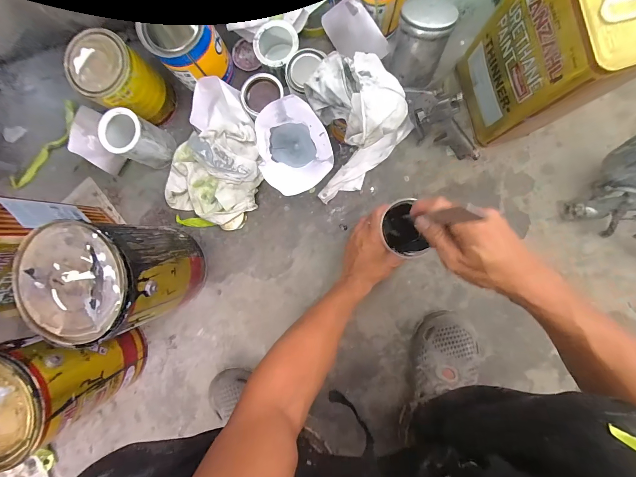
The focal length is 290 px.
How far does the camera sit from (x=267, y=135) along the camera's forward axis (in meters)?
0.413

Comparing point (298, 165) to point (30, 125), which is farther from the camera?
point (30, 125)

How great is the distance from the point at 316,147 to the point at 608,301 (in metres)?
0.590

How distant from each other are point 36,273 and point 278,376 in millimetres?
332

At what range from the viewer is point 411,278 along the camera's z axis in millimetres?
543

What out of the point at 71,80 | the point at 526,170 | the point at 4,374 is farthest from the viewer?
the point at 526,170

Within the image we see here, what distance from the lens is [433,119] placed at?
0.470 metres

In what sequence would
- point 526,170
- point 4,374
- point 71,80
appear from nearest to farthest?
point 4,374, point 71,80, point 526,170

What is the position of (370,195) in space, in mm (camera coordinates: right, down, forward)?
(98, -81, 540)

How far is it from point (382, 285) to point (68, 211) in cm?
55.7

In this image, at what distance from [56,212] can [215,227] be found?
23.7 centimetres

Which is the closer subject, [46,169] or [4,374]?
[4,374]

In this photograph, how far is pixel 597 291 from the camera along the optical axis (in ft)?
1.723

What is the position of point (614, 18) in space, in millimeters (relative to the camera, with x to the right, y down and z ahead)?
(290, -216, 283)

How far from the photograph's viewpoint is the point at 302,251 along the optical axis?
54.9 centimetres

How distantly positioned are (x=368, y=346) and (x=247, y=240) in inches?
12.03

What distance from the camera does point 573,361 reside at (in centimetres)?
29.2

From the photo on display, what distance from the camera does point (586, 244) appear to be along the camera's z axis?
515 mm

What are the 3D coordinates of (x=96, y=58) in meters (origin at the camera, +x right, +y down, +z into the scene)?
(-0.332, -0.270, 0.432)

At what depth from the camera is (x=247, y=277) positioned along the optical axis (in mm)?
554

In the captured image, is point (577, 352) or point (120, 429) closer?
point (577, 352)

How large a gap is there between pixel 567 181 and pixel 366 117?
423 mm

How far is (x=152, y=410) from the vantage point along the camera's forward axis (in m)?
0.576
